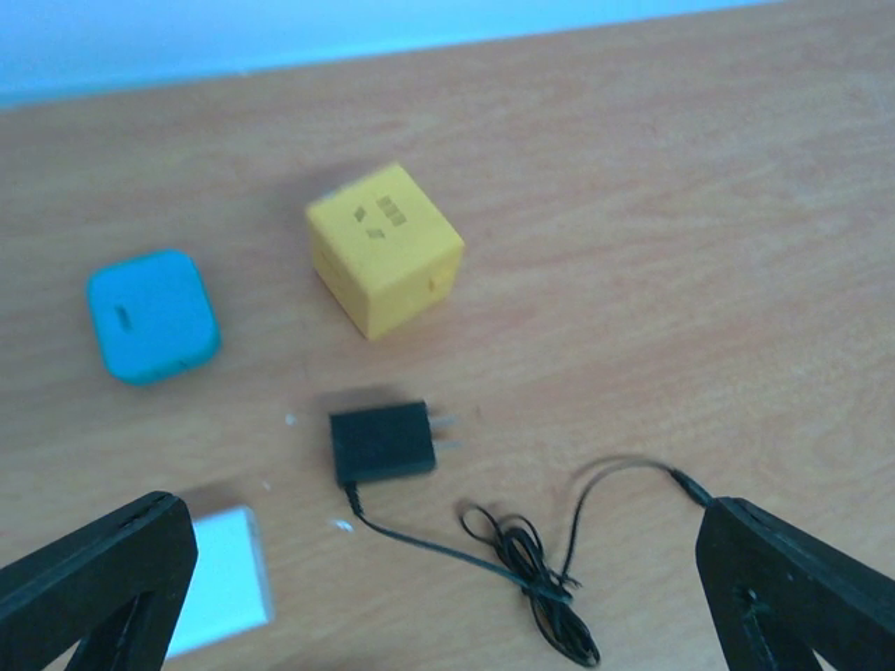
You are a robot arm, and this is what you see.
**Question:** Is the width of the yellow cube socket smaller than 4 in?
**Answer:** yes

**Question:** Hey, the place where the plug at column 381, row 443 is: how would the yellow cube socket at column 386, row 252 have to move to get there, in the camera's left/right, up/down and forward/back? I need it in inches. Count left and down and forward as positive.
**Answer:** (+0.1, +3.6, -0.1)

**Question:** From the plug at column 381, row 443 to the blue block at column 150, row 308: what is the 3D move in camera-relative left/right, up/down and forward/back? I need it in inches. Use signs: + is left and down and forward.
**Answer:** (+4.8, -2.6, +0.8)

